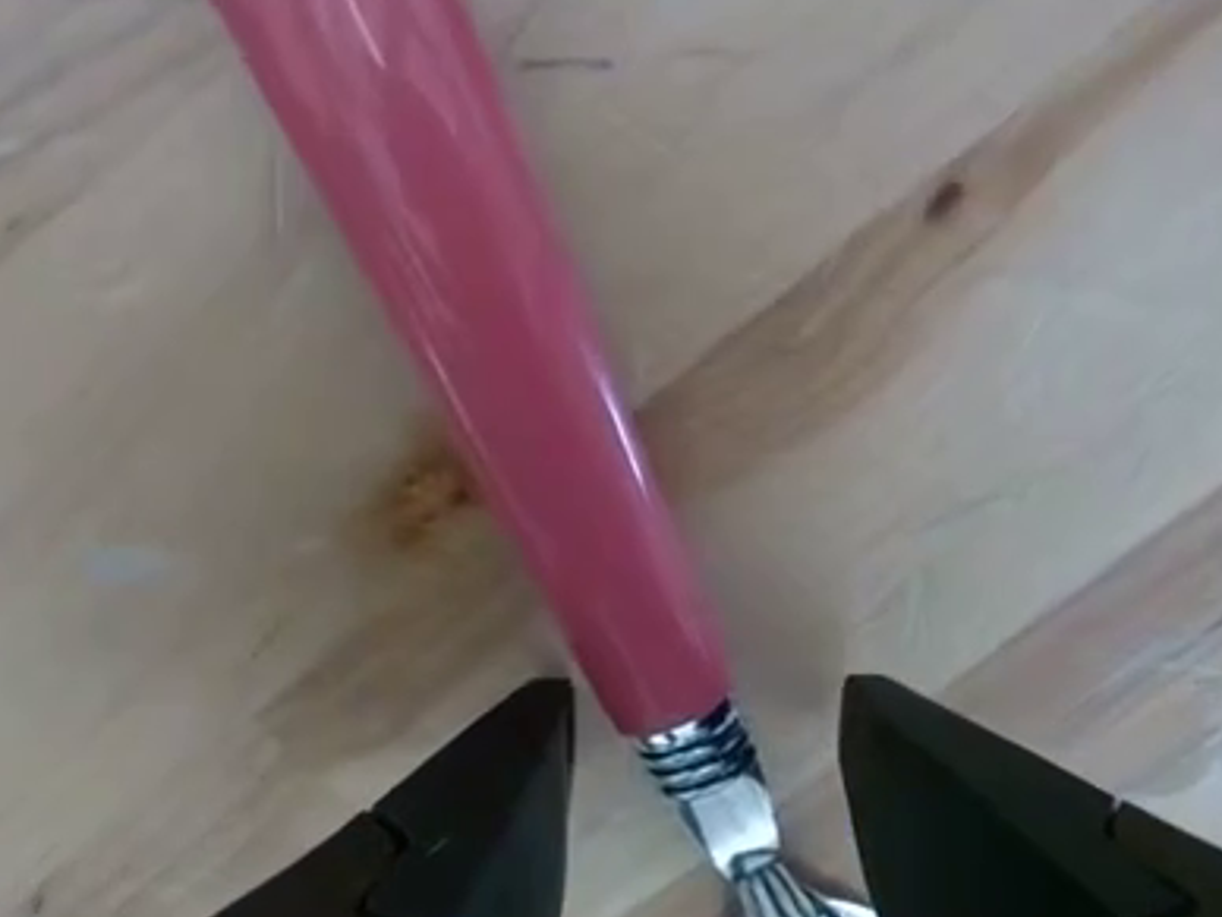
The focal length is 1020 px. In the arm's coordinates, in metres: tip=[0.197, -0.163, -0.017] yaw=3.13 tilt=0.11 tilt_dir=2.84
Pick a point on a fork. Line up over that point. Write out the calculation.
Fork: at (625, 556)
Going straight down, the gripper lands at: (695, 712)
Error right in the picture ≈ -0.010 m
Error up in the picture ≈ 0.025 m
Picture right, in the arm's axes = (cos(yaw), sin(yaw)) = (cos(3.13), sin(3.13)) = (-1.000, 0.012)
Picture up, in the arm's axes = (-sin(yaw), cos(yaw)) = (-0.012, -1.000)
Move = error right × picture right + error up × picture up = -0.010 × (-1.000, 0.012) + 0.025 × (-0.012, -1.000) = (0.010, -0.025) m
New position = tip + move = (0.197, -0.163) + (0.010, -0.025) = (0.207, -0.188) m
Distance to move = √(0.010² + (-0.025)²) = 0.027 m
Already lined up (within 0.02 m)? 0.027 ≥ 0.02, so no
